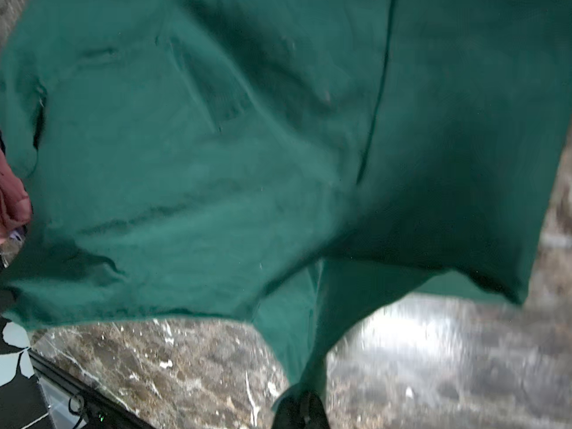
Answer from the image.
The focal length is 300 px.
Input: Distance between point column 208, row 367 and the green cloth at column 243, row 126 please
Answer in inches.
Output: 11.0 inches
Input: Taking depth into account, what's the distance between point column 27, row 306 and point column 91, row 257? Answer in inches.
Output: 3.5 inches
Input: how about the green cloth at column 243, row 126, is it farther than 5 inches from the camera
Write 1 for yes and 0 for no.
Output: 1
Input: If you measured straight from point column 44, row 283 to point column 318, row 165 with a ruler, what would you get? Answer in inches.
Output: 15.6 inches
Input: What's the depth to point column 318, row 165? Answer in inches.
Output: 8.5 inches
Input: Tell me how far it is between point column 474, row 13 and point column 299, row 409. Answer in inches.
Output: 8.0 inches
